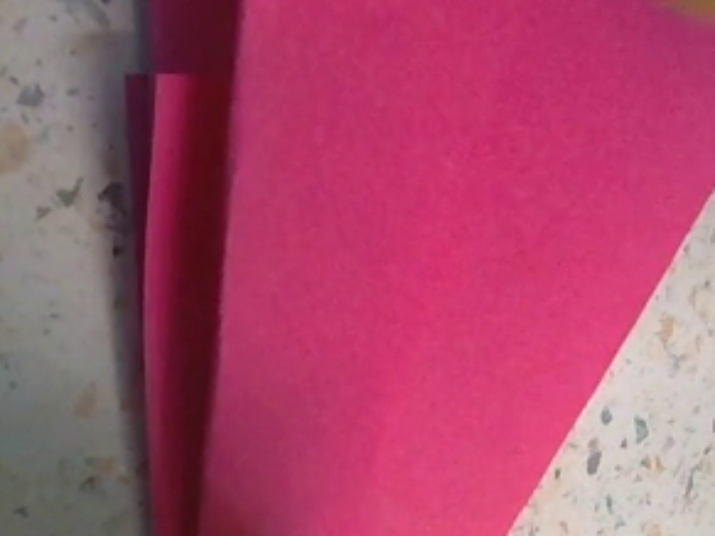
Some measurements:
Pixel <391, 72> is at a depth of 4 inches.
The camera is separated from pixel <470, 220> by 4 inches.
The paper at <441, 222> has a depth from the camera of 4 inches.
Measured from the camera, pixel <667, 490> is 5 inches away.
